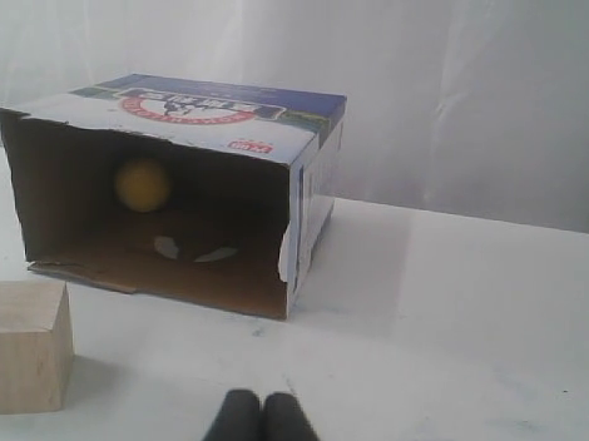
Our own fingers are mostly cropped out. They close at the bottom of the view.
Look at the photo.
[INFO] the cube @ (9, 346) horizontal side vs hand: left
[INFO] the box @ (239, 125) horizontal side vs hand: left
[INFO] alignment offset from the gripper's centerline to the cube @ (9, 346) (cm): left: 13.9, down: 9.0
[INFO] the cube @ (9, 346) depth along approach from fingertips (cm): 21.5
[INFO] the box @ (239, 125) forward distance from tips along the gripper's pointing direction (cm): 37.4
